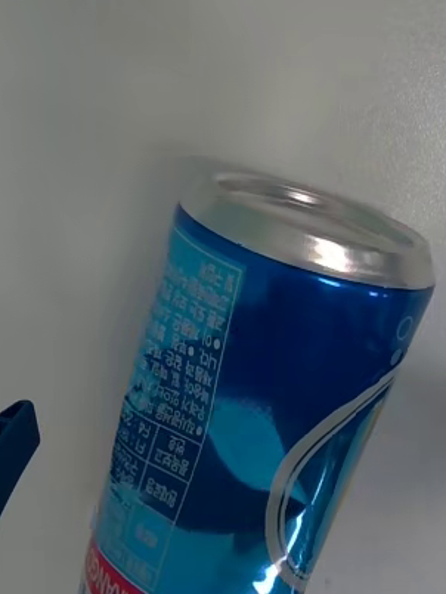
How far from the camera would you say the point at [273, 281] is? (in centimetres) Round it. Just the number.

9

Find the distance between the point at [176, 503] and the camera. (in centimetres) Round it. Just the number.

11

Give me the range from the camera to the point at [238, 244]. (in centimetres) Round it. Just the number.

9

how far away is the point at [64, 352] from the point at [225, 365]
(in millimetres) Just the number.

72

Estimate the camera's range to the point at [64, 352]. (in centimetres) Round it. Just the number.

16

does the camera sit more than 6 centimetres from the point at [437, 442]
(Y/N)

Y

